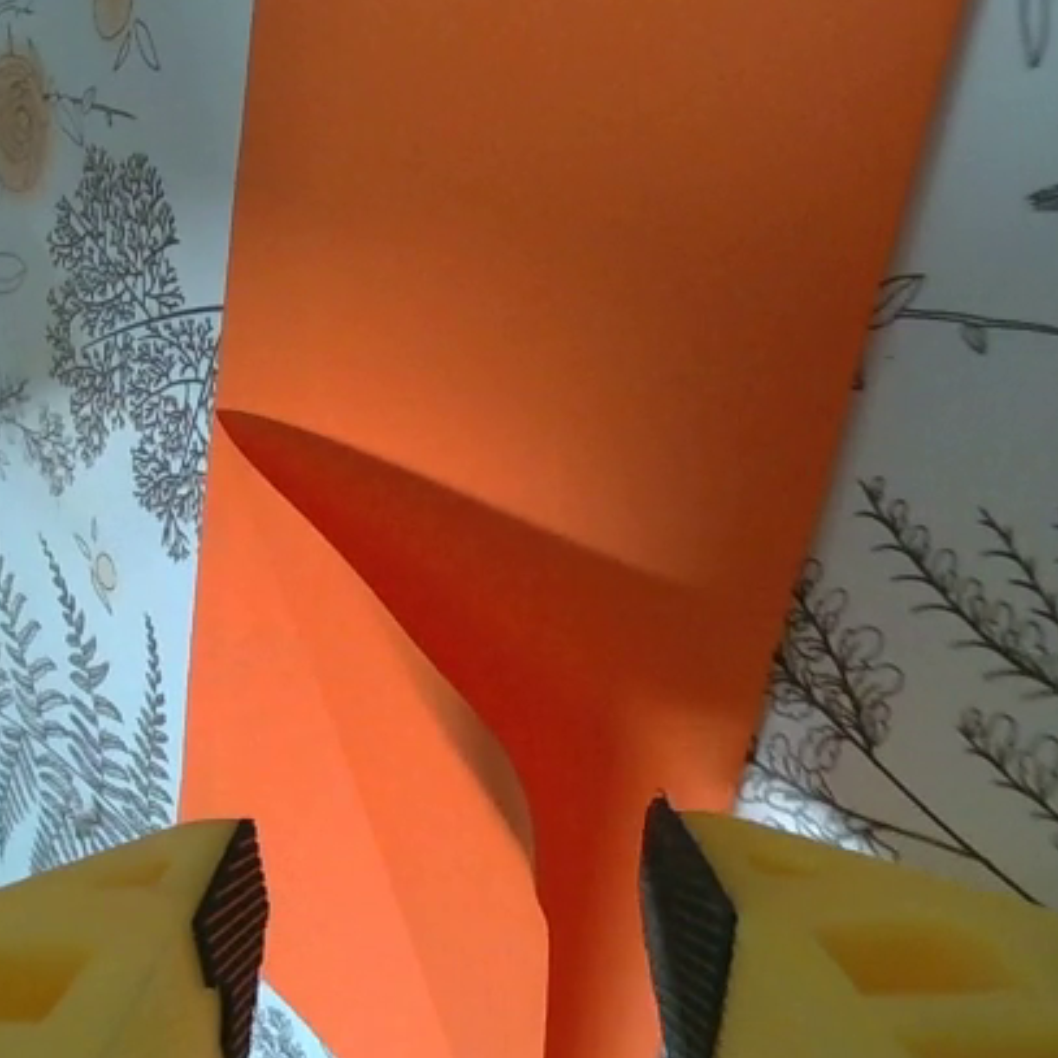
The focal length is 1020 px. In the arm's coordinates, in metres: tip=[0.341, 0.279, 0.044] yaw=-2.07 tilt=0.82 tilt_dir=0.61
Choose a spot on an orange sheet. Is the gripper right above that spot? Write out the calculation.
Orange sheet: at (588, 110)
Going straight down, the gripper lands at: (633, 768)
Gap right in the picture: about -0.004 m
Gap up in the picture: about 0.073 m
Picture right, in the arm's axes = (cos(yaw), sin(yaw)) = (cos(-2.07), sin(-2.07)) = (-0.479, -0.878)
Picture up, in the arm's axes = (-sin(yaw), cos(yaw)) = (0.878, -0.479)
Move = gap right * picture right + gap up * picture up = -0.004 * (-0.479, -0.878) + 0.073 * (0.878, -0.479) = (0.066, -0.031) m
New position = tip + move = (0.341, 0.279) + (0.066, -0.031) = (0.407, 0.248) m
Length of the move = sqrt(0.066^2 + (-0.031)^2) = 0.073 m
Lined up (within 0.02 m)? 0.073 >= 0.02, so no
